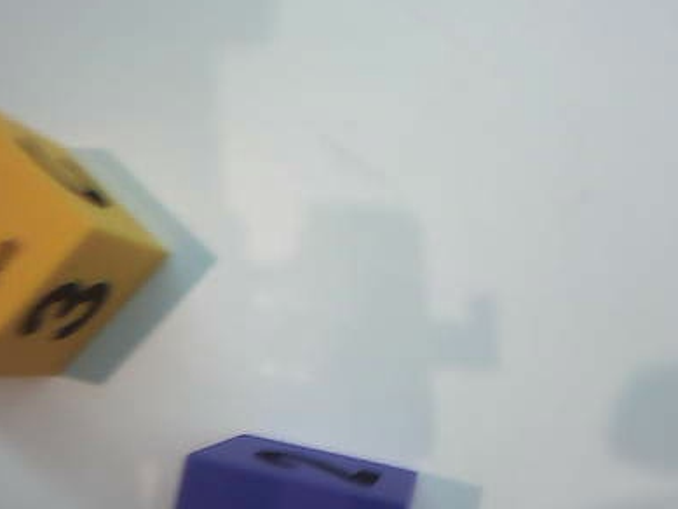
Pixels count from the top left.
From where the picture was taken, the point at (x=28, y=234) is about 0.191m away.
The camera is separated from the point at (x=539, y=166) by 0.224m.
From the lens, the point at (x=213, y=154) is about 0.240m away.
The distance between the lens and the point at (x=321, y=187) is 0.233m.
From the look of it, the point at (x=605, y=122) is 0.223m from the camera.
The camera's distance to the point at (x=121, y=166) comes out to 0.244m.
